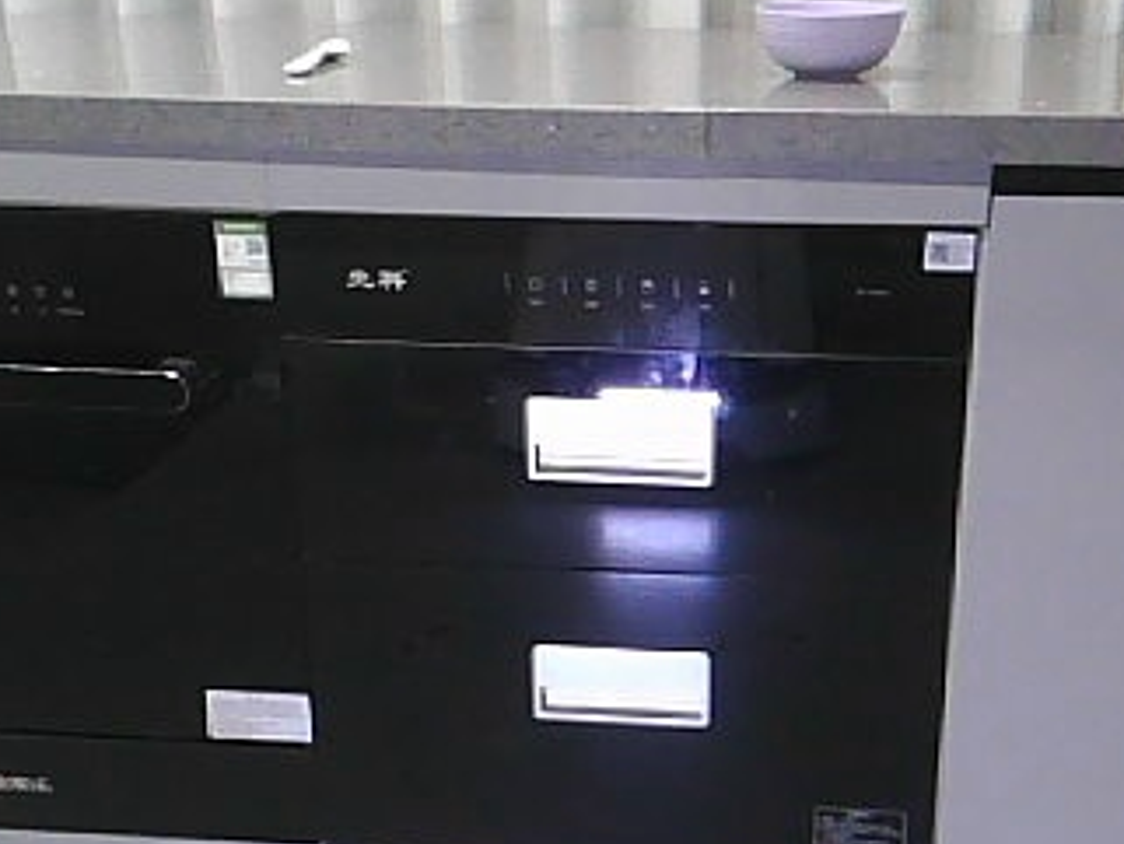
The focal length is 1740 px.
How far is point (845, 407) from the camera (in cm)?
146.6
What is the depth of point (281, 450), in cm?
153.3
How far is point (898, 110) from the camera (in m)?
1.367
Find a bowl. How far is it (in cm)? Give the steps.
Location: (817, 36)
Endpoints: (761, 38), (894, 38)
Span in the image = 894 - 761 = 133 px
True span ≈ 11.4 cm
Depth = focal length × true span / span in the image = 1740 × 11.4 / 133 = 149.1 cm
